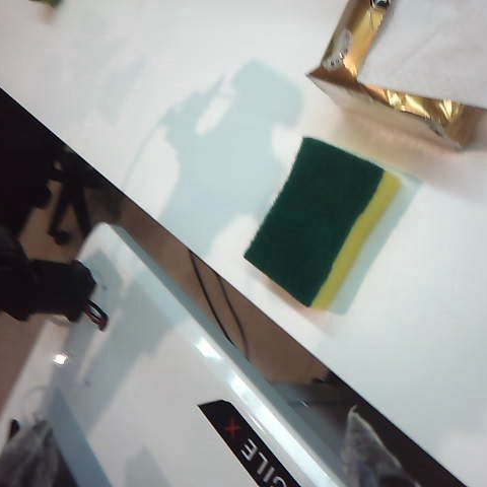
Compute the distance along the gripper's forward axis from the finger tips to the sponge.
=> 8.4 inches along the approach axis.
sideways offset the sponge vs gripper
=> Around 2.5 inches to the right.
